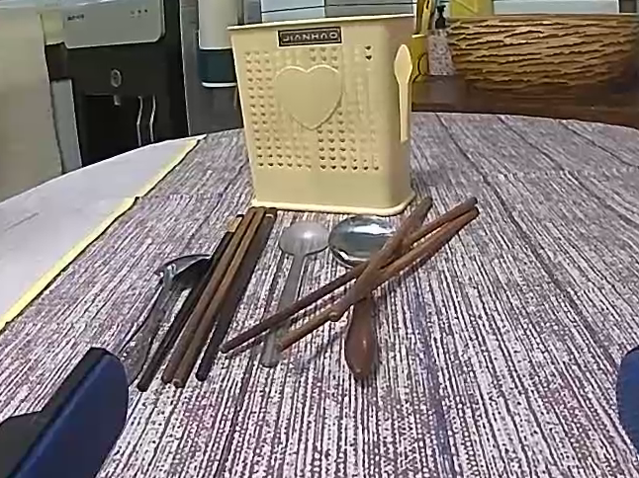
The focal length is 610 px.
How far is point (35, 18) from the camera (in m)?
1.099
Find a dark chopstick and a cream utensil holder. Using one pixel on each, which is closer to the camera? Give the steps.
Dark chopstick: pixel (233, 295), depth ≈ 34.4 cm
Cream utensil holder: pixel (317, 85), depth ≈ 46.5 cm
Depths: 34.4 < 46.5
Closer to the camera: dark chopstick
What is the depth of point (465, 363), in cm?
27.0
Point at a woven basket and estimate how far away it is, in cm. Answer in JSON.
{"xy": [525, 49], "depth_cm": 97.3}
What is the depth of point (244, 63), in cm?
47.9
